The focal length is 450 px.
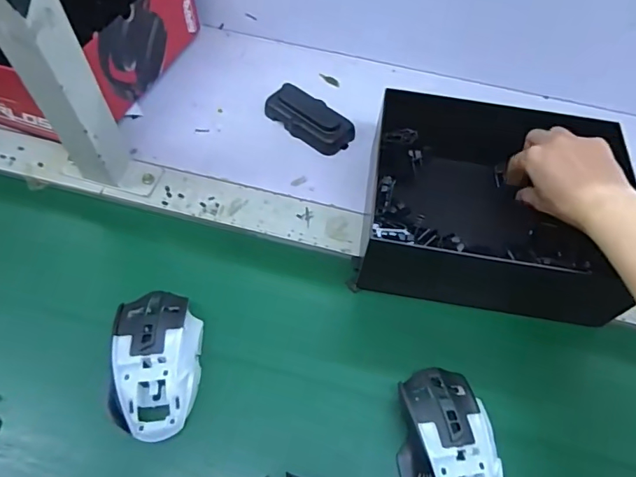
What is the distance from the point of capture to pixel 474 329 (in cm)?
47.1

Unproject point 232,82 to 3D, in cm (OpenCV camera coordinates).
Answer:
(-10.5, -19.2, 55.7)

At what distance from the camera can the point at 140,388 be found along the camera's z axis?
1.131 ft

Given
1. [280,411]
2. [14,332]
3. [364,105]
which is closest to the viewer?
[14,332]

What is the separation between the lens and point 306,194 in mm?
476

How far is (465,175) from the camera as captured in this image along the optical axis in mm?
498

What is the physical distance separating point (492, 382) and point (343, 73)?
0.403 meters

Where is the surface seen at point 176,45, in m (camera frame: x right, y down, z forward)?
(-0.172, -0.236, 0.552)

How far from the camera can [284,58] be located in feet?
1.950

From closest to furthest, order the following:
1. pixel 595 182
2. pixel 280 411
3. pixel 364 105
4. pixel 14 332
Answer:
pixel 595 182 < pixel 14 332 < pixel 280 411 < pixel 364 105

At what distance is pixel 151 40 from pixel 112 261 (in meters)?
0.251

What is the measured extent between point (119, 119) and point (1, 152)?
4.97 inches

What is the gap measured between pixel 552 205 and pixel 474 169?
4.99 inches

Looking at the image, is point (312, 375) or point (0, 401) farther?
point (312, 375)

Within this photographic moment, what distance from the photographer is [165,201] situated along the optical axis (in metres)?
0.462

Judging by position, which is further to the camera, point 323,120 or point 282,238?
point 323,120

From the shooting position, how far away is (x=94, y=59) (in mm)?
439

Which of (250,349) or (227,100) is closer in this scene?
(250,349)

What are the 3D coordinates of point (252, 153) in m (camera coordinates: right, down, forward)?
(-0.073, -0.095, 0.505)

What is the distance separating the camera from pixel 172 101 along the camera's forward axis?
0.532 metres

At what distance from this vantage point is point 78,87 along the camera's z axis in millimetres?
373

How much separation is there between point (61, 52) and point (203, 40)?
0.921 feet

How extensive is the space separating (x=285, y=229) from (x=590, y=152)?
27.7cm
